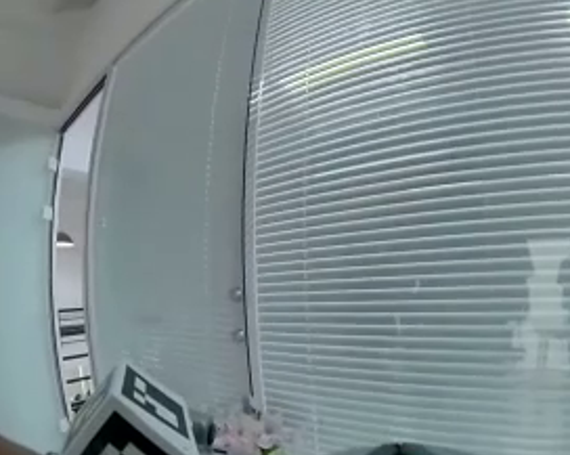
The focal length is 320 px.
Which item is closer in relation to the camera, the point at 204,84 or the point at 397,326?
the point at 397,326

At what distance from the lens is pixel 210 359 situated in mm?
858

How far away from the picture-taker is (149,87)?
131.0cm

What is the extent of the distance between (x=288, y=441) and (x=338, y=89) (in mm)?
756

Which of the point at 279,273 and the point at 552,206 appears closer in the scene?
the point at 552,206

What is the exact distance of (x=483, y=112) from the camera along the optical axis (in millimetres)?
483

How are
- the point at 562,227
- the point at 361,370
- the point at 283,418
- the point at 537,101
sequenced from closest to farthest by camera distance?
the point at 562,227
the point at 537,101
the point at 361,370
the point at 283,418

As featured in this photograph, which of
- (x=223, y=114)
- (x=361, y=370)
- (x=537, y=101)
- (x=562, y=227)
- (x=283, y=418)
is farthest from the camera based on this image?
(x=223, y=114)

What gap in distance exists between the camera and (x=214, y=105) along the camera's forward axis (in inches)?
38.83

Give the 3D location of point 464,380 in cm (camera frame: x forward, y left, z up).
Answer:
(43.3, -28.9, -25.9)

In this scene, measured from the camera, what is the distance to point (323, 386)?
2.041 feet

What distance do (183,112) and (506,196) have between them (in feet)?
3.288

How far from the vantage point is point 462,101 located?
0.512 m

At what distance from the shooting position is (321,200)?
26.99 inches

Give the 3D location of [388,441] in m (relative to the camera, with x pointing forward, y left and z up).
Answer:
(0.505, -0.173, -0.413)

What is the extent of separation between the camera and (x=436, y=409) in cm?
45.4

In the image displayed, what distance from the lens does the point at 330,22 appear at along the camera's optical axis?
30.06 inches

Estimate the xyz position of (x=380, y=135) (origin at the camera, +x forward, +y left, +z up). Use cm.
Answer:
(61.6, -17.8, 18.8)

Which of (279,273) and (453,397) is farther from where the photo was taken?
(279,273)

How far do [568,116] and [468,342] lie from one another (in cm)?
43.3

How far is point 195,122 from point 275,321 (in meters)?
0.661

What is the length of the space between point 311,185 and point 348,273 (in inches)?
8.42

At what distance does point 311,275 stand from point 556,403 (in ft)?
1.754
